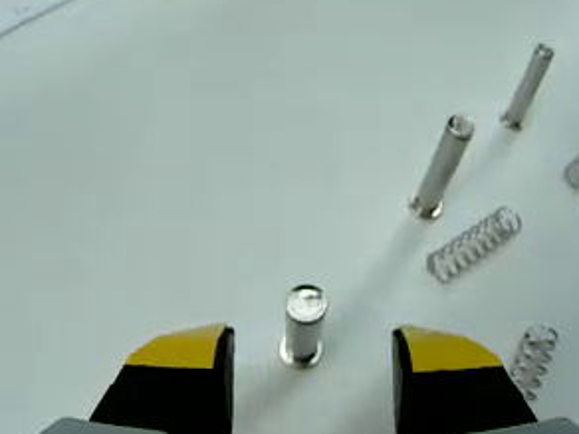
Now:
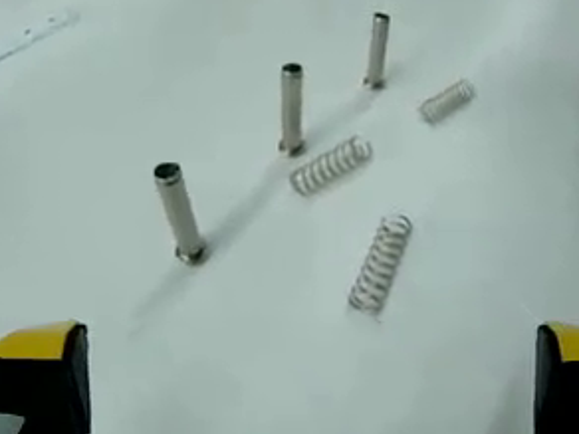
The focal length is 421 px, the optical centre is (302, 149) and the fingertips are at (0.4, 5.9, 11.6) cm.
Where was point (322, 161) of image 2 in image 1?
[464, 239]
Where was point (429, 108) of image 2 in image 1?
[574, 171]
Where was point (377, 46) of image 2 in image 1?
[529, 84]
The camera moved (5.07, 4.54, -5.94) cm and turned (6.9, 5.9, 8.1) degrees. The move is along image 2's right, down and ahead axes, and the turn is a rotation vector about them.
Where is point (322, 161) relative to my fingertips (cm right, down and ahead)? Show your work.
In image 1: (464, 239)
Lens distortion: too large to triangulate
Depth ~ 24.0 cm
Right of the camera = (x - centre x) * depth / focal length = (322 - 302) * 24.0 / 421 = 1.1 cm
Down from the camera = (y - centre y) * depth / focal length = (161 - 149) * 24.0 / 421 = 0.7 cm
From the fingertips = (right, down, depth) - fingertips = (1.1, 0.7, 24.0) - (0.4, 5.9, 11.6) = (0.7, -5.2, 12.4) cm
Between the fingers? no
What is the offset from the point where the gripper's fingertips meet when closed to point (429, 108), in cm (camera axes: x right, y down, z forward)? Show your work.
In image 1: (574, 171)
Lens distortion: too large to triangulate
Depth ~ 27.9 cm
Right of the camera ~ 8.7 cm
Down from the camera ~ -2.8 cm
From the fingertips = (right, down, depth) - fingertips = (8.7, -2.8, 27.9) - (0.4, 5.9, 11.6) = (8.3, -8.7, 16.3) cm
Between the fingers? no
